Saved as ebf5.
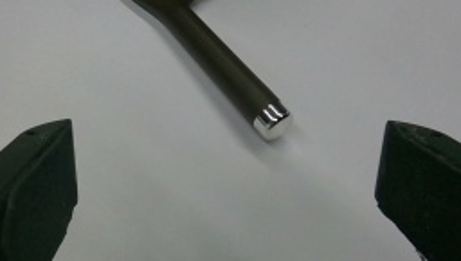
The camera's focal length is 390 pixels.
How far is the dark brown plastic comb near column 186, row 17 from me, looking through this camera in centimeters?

23.1

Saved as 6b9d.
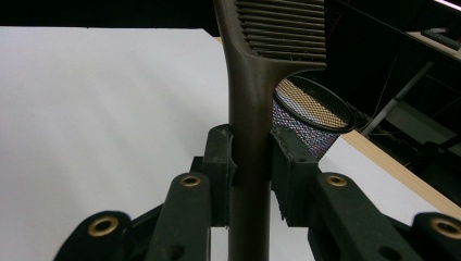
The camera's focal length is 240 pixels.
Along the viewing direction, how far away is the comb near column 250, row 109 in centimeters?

9.5

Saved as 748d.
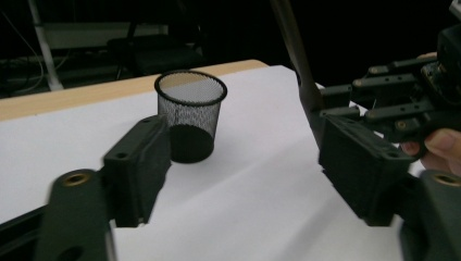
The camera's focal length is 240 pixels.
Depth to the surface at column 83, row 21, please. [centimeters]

159.4

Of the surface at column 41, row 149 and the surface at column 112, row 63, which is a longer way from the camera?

surface at column 112, row 63

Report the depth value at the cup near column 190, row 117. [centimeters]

27.9

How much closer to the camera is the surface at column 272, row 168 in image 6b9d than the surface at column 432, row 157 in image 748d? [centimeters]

14.3

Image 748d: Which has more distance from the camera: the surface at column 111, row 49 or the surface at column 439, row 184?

surface at column 111, row 49

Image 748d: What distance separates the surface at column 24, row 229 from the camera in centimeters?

6.1

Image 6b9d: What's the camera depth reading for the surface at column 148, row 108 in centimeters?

29.5

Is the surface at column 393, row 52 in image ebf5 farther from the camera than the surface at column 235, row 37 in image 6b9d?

yes

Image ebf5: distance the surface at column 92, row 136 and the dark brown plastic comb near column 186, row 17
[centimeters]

9.0

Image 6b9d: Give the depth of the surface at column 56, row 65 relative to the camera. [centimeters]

30.0

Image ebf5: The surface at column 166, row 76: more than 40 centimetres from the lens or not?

no

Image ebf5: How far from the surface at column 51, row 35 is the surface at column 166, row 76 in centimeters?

8.0

